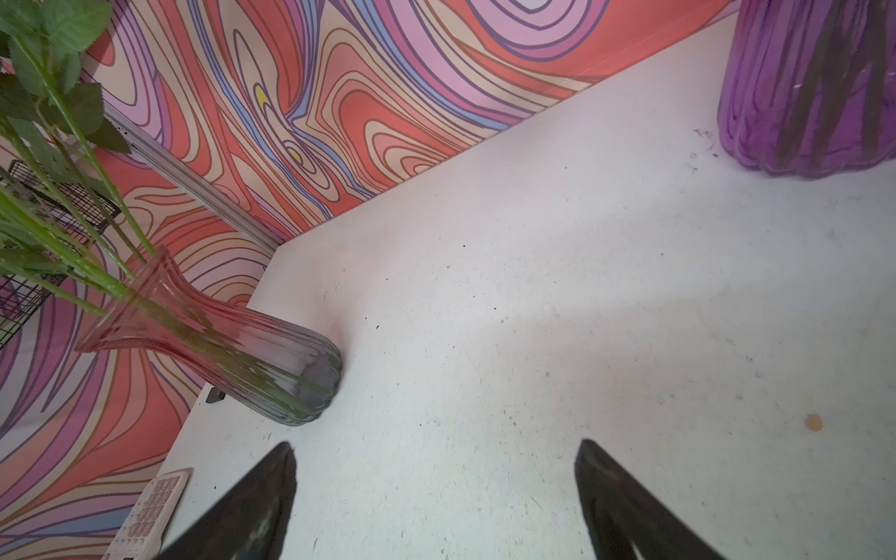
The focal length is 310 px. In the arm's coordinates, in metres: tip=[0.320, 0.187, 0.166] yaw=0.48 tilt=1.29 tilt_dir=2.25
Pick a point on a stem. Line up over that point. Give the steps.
Stem: at (57, 100)
Where the gripper would land: (572, 525)
Gap right in the image ≈ -0.221 m
Gap up in the image ≈ 0.234 m
Image right, in the arm's axes = (cos(yaw), sin(yaw)) = (cos(0.48), sin(0.48)) = (0.887, 0.462)
Image up, in the arm's axes = (-sin(yaw), cos(yaw)) = (-0.462, 0.887)
Move = gap right · image right + gap up · image up = -0.221 · (0.887, 0.462) + 0.234 · (-0.462, 0.887) = (-0.304, 0.105) m
New position = tip + move = (0.320, 0.187) + (-0.304, 0.105) = (0.016, 0.292) m
Distance to move = √((-0.304)² + 0.105²) = 0.322 m
Lined up before the move (within 0.02 m)? 0.322 ≥ 0.02, so no
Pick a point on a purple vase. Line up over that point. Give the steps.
Purple vase: at (776, 119)
Where the gripper would land: (572, 525)
Gap right in the image ≈ 0.199 m
Gap up in the image ≈ 0.175 m
Image right, in the arm's axes = (cos(yaw), sin(yaw)) = (cos(0.48), sin(0.48)) = (0.887, 0.462)
Image up, in the arm's axes = (-sin(yaw), cos(yaw)) = (-0.462, 0.887)
Move = gap right · image right + gap up · image up = 0.199 · (0.887, 0.462) + 0.175 · (-0.462, 0.887) = (0.096, 0.247) m
New position = tip + move = (0.320, 0.187) + (0.096, 0.247) = (0.416, 0.434) m
Distance to move = √(0.096² + 0.247²) = 0.265 m
Lined up before the move (within 0.02 m)? 0.265 ≥ 0.02, so no
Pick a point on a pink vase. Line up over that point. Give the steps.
Pink vase: at (275, 364)
Where the gripper would land: (572, 525)
Gap right in the image ≈ -0.237 m
Gap up in the image ≈ 0.139 m
Image right, in the arm's axes = (cos(yaw), sin(yaw)) = (cos(0.48), sin(0.48)) = (0.887, 0.462)
Image up, in the arm's axes = (-sin(yaw), cos(yaw)) = (-0.462, 0.887)
Move = gap right · image right + gap up · image up = -0.237 · (0.887, 0.462) + 0.139 · (-0.462, 0.887) = (-0.274, 0.014) m
New position = tip + move = (0.320, 0.187) + (-0.274, 0.014) = (0.046, 0.201) m
Distance to move = √((-0.274)² + 0.014²) = 0.274 m
Lined up before the move (within 0.02 m)? 0.274 ≥ 0.02, so no
